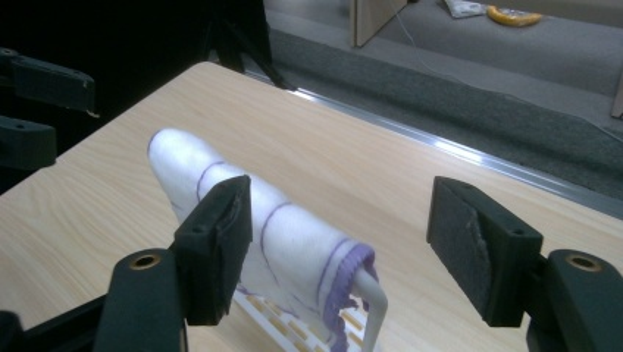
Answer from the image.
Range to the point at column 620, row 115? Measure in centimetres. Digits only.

122

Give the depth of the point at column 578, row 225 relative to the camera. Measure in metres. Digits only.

0.33

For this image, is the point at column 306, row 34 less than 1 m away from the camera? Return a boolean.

false

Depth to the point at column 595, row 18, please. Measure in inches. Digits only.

43

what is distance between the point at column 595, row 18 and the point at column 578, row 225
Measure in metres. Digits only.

1.18

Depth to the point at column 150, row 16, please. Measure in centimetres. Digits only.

112

